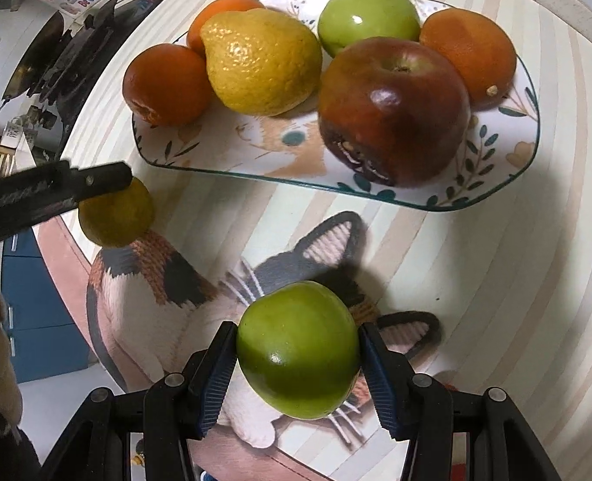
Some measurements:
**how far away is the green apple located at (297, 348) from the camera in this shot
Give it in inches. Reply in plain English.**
In camera coordinates, the green apple located at (297, 348) has a depth of 3.4 inches.

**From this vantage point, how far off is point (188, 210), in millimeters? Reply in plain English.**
The depth of point (188, 210) is 166 millimeters.

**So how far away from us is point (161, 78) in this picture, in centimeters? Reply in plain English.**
The camera sees point (161, 78) at a depth of 11.4 centimeters.

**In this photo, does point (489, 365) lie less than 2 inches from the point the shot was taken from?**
No.

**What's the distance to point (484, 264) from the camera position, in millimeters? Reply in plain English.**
The z-distance from the camera to point (484, 264) is 109 millimeters.

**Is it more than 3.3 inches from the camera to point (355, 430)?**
Yes.

